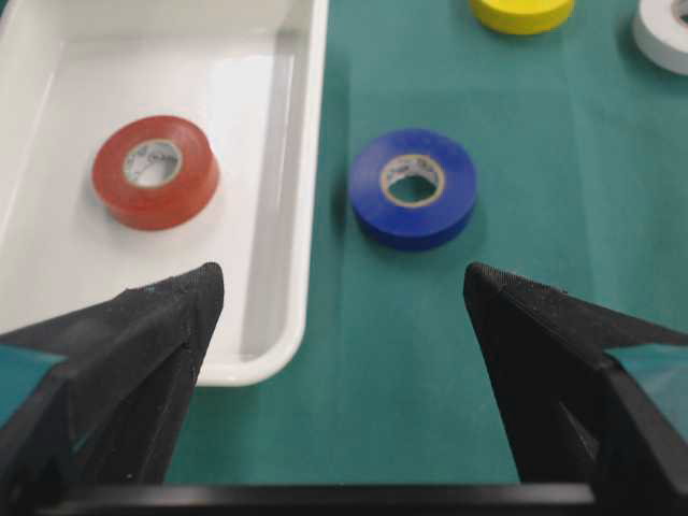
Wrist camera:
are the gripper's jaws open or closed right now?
open
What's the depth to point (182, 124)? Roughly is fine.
~43cm.
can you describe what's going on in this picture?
a gripper with two dark fingers is held over a green surface with several rolls of tape on it. there's a white tray on the left with one roll inside, and the other rolls sit outside it, some cut off by the top and right edges.
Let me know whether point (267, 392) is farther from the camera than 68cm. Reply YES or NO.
NO.
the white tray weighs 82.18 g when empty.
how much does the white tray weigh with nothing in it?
82.18 g
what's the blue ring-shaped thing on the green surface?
it's a roll of blue tape.
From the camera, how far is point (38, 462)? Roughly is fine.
~9cm.
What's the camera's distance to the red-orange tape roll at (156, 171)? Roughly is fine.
~43cm.
